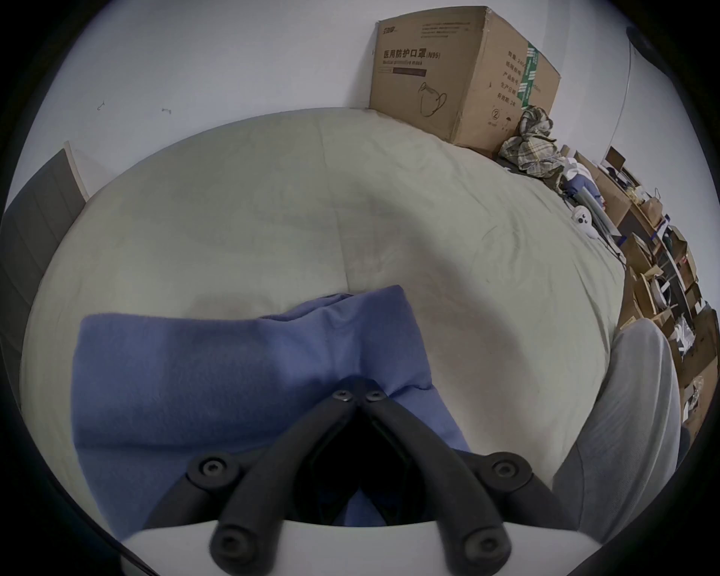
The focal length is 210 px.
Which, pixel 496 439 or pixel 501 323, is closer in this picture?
pixel 496 439

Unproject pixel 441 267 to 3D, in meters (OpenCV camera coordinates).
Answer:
(0.076, -0.020, 0.189)

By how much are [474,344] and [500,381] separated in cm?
3.7

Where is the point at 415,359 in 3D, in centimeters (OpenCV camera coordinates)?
(3.5, 4.4, 12.7)

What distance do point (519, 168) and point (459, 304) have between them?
0.63 m

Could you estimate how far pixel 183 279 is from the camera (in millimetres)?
153

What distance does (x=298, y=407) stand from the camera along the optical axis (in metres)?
0.11

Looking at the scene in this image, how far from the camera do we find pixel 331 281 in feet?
0.55

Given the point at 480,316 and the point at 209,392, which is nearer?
the point at 209,392

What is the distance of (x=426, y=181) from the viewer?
29.1 cm

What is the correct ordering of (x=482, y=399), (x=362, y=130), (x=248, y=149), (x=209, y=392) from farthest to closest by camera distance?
1. (x=362, y=130)
2. (x=248, y=149)
3. (x=482, y=399)
4. (x=209, y=392)

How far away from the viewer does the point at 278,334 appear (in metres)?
0.12

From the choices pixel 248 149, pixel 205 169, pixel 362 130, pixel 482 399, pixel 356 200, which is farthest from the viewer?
pixel 362 130

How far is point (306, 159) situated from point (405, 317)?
309 mm

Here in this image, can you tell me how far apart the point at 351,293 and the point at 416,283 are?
0.06 metres

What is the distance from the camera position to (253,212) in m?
0.21

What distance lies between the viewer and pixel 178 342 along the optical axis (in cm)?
10.8

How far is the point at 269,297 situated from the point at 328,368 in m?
0.07

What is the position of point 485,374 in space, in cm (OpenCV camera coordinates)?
(9.4, 6.5, 13.5)

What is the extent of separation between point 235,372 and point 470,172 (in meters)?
0.48

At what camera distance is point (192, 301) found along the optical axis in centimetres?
14.3

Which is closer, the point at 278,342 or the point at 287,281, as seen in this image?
the point at 278,342

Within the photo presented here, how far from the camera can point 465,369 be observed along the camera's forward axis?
136mm
